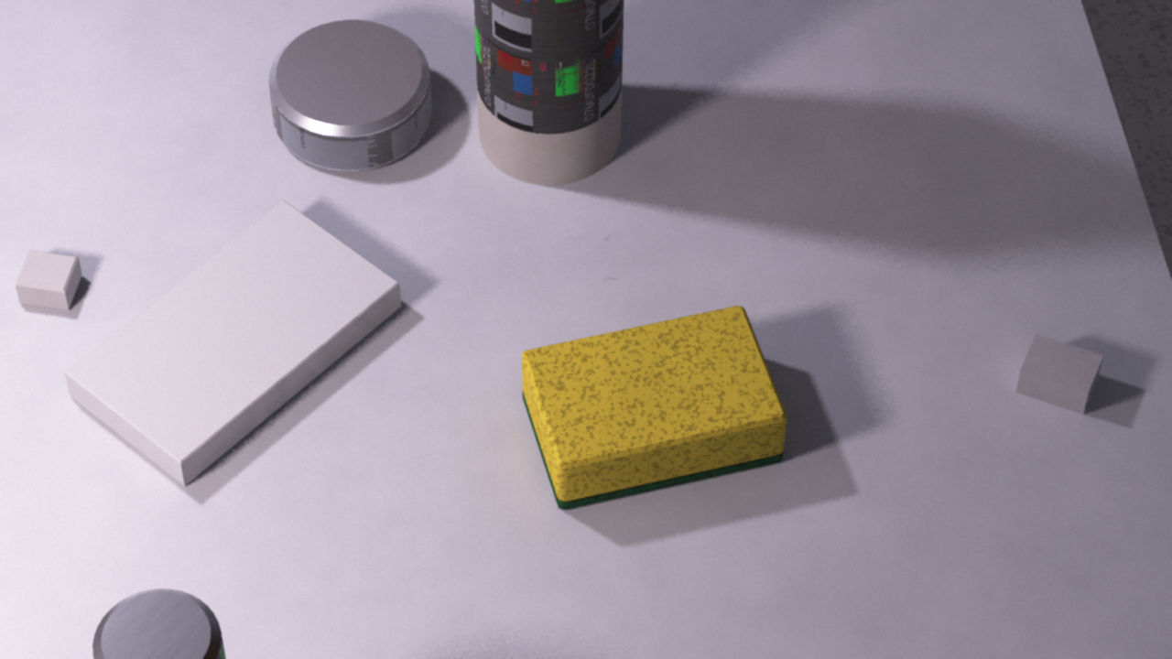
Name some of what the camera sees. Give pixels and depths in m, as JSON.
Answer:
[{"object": "box", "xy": [233, 341], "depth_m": 1.435}, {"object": "sponge", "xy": [653, 406], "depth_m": 1.390}]

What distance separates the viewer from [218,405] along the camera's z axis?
141.0cm

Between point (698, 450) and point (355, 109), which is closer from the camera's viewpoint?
point (698, 450)

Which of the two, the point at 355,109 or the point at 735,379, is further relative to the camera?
the point at 355,109

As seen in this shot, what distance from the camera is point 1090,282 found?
1488mm

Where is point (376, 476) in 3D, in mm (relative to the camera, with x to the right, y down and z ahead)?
(-102, 71, 1409)

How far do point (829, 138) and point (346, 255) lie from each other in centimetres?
27.1

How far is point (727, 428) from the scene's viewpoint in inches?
54.44

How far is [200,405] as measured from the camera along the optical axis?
1.410m

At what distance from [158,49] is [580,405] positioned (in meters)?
0.358

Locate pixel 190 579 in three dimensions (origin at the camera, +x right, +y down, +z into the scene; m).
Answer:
(-0.187, 0.118, 1.371)

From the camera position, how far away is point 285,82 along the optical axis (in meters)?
1.524

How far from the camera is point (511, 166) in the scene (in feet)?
4.999

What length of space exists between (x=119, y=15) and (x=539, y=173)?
0.265 m

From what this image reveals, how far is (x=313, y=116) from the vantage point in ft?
4.952

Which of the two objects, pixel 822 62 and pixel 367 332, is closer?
pixel 367 332

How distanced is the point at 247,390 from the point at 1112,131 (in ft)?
1.598

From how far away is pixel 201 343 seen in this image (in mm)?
1434
